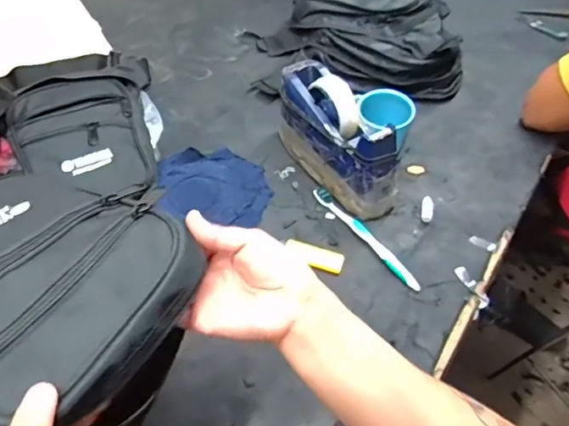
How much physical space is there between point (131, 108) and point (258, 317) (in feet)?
1.507

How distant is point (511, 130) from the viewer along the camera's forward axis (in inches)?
29.24

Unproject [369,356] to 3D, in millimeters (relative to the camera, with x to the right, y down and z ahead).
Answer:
(54, 90, 329)

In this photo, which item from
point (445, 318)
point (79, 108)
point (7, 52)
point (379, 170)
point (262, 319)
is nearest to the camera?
point (262, 319)

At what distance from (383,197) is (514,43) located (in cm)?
58.2

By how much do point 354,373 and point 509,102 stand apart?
594 millimetres

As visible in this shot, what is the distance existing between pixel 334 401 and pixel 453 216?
0.379 meters

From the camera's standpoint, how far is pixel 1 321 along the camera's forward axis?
1.001 ft

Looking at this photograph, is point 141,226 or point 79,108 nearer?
point 141,226

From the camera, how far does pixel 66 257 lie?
0.331 metres

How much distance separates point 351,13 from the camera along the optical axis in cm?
81.5

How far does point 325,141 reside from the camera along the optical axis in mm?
620

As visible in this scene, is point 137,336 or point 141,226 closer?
point 137,336

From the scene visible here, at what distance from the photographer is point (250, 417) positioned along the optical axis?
1.574ft

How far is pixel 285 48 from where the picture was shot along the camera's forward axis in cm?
86.6

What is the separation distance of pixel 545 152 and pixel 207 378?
1.805 ft

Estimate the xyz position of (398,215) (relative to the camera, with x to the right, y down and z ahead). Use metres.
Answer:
(0.143, 0.002, 0.636)

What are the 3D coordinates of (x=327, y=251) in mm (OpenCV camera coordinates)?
(50, 44, 585)

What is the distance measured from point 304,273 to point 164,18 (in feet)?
2.561

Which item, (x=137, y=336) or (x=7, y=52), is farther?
(x=7, y=52)

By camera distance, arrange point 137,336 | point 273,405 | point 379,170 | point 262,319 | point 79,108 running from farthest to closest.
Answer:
point 79,108 → point 379,170 → point 273,405 → point 262,319 → point 137,336

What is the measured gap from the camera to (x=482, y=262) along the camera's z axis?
604 mm

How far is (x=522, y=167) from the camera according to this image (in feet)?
2.252
